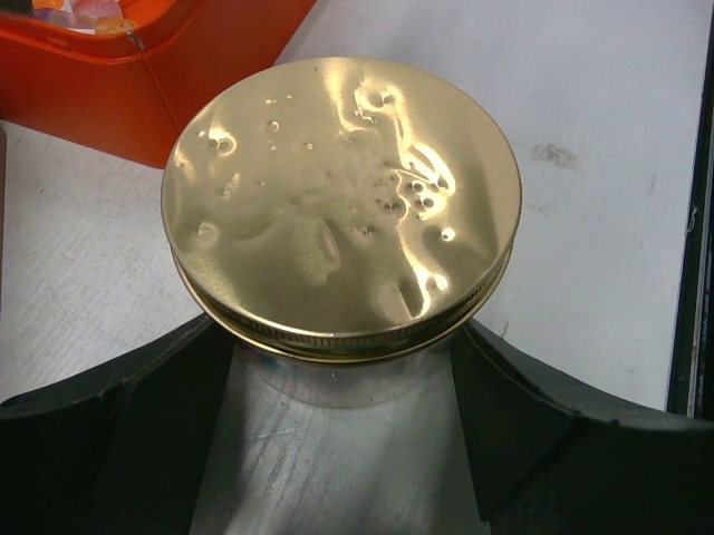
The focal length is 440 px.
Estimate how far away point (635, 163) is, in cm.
18.7
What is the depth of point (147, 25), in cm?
13.5
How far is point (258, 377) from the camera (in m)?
0.144
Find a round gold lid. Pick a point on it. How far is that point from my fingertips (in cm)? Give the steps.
Where the fingertips would meet: pixel (340, 323), depth ≈ 14.9 cm
Round gold lid: pixel (340, 195), depth ≈ 9.6 cm
Ahead = object depth - fingertip depth = 9.6 - 14.9 = -5.3 cm
Right of the fingertips ≈ 0.2 cm
Down from the fingertips ≈ -3.4 cm
Straight-line distance = √(ahead² + right² + down²) = √((-5.3)² + 0.2² + (-3.4)²) = 6.3 cm
